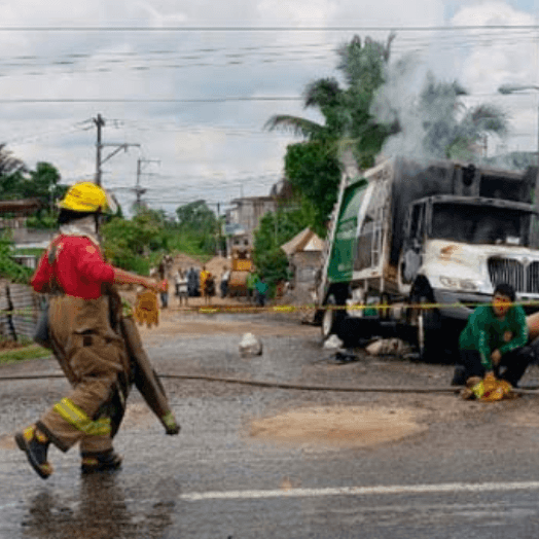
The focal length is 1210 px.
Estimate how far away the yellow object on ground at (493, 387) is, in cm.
1054.7
